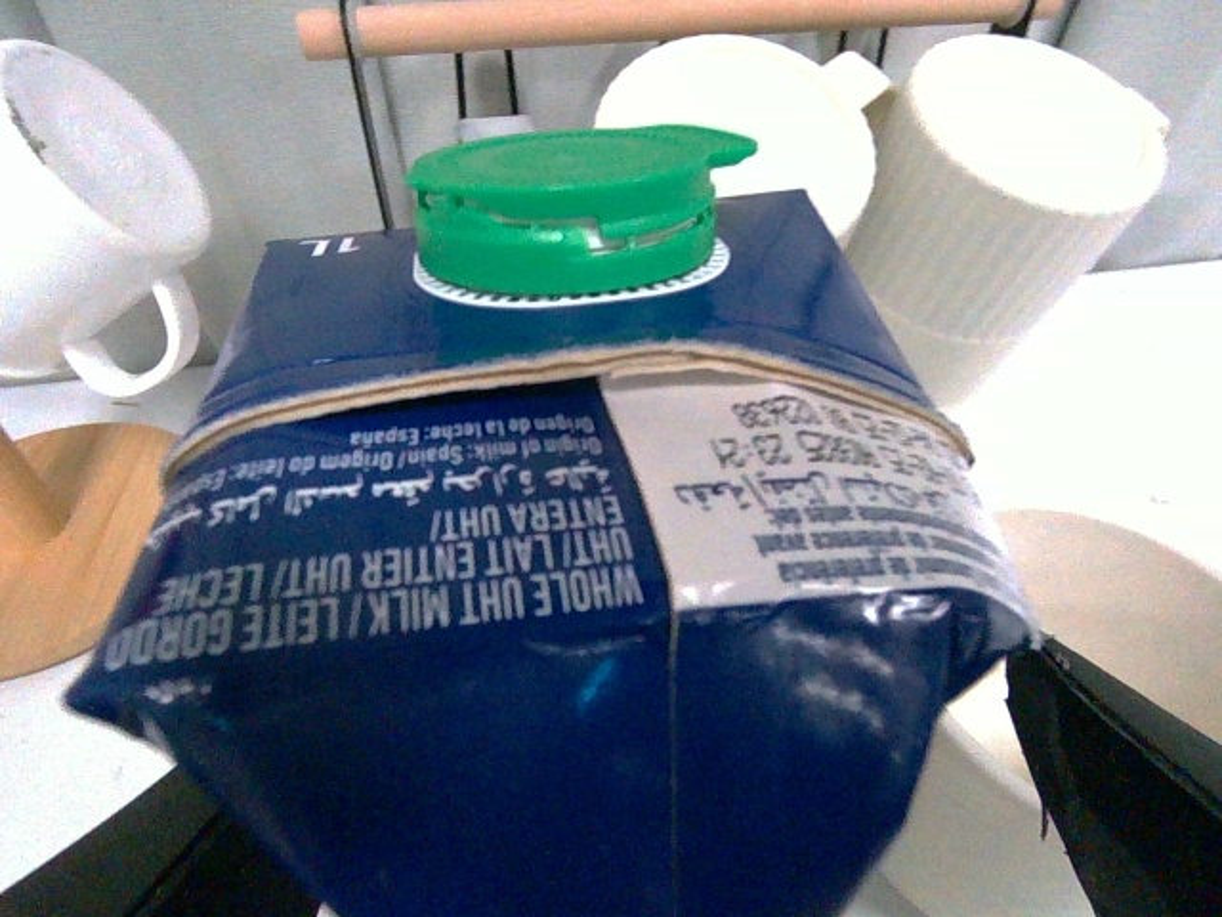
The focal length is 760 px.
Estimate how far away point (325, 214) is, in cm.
31.7
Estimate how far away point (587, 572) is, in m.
0.057
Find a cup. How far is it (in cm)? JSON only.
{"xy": [1020, 157], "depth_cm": 19.5}
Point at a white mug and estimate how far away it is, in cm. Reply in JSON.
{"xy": [104, 218], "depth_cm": 19.1}
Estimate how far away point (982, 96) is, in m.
0.204
